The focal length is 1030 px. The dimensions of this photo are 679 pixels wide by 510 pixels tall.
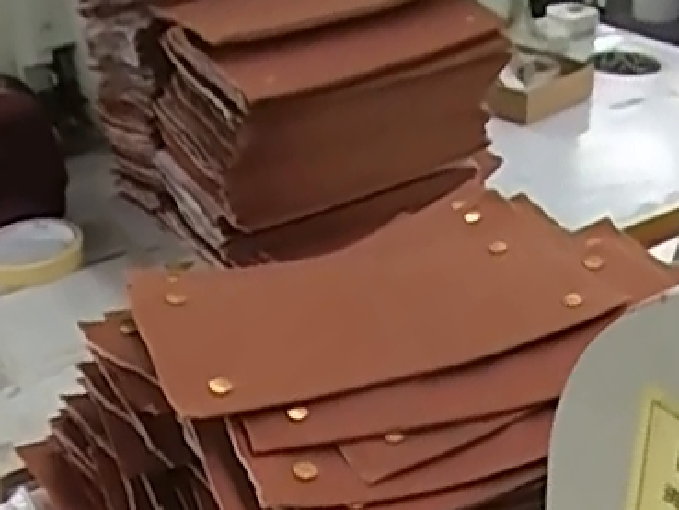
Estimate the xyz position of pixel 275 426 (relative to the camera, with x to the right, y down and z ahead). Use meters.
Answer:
(-0.030, 0.078, 0.474)

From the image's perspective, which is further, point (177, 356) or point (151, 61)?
point (151, 61)

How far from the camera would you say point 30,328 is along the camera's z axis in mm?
839

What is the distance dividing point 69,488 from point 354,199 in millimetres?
328

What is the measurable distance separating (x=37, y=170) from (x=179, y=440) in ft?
1.39

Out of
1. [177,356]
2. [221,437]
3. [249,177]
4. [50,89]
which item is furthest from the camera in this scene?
[50,89]

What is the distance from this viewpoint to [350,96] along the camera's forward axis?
29.37 inches

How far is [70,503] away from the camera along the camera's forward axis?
58.0 cm

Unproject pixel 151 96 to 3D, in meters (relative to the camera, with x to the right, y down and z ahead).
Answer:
(-0.150, -0.126, 0.811)

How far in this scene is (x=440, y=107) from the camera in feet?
2.66

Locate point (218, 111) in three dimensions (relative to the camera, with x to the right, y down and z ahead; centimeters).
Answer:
(-8.6, -10.2, 72.3)

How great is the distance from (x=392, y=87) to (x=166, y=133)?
17.6cm

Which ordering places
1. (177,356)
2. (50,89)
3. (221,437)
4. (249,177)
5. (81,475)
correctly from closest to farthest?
(221,437) → (177,356) → (81,475) → (249,177) → (50,89)

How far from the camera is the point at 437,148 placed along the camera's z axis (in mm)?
845

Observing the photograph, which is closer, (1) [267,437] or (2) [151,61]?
(1) [267,437]

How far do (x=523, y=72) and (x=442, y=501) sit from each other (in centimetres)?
77.2

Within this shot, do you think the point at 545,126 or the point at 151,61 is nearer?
the point at 151,61

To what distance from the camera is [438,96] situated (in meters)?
0.80

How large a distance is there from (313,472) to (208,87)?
0.36m

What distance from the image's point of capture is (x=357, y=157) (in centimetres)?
78.0

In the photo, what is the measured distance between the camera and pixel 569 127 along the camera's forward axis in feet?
3.64

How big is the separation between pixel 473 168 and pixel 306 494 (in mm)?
497

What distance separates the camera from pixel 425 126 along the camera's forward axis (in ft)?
2.68
